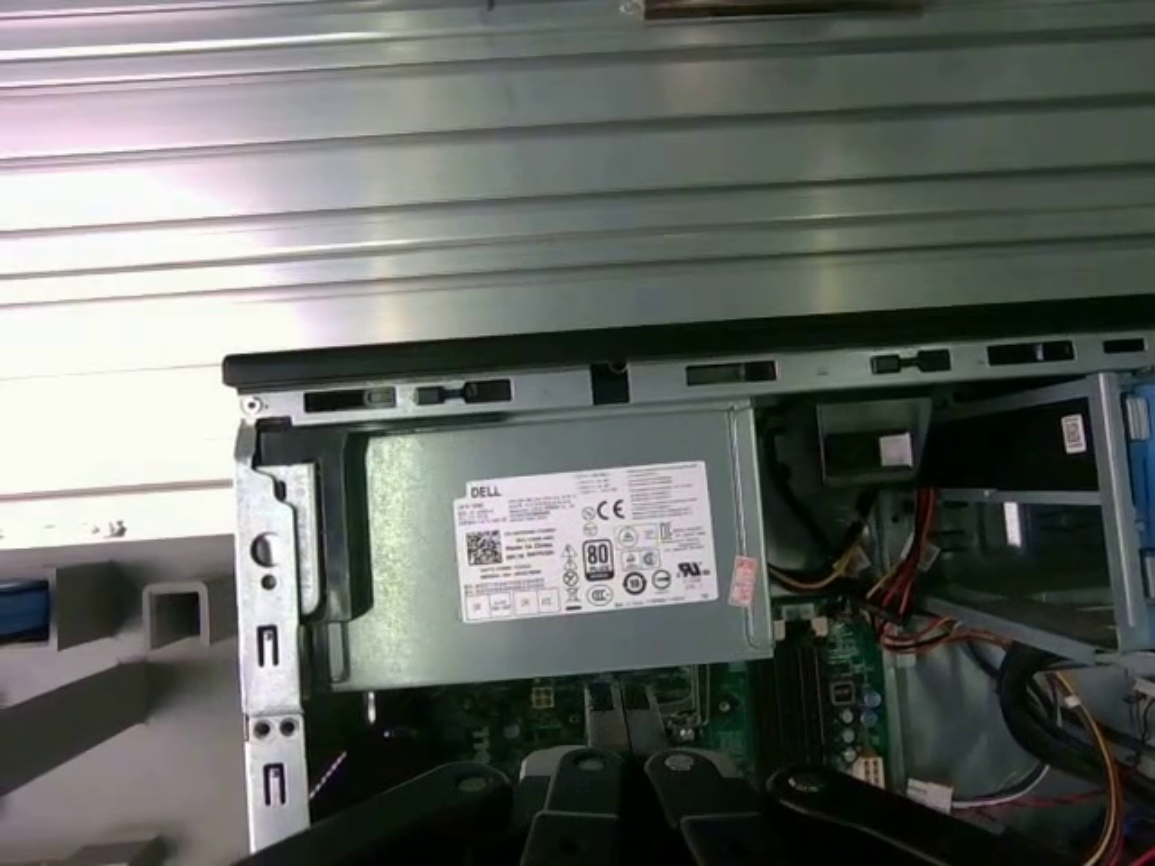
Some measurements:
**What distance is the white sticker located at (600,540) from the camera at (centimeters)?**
about 21.5 cm

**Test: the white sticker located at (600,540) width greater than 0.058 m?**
no

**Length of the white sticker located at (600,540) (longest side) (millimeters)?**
about 77 mm

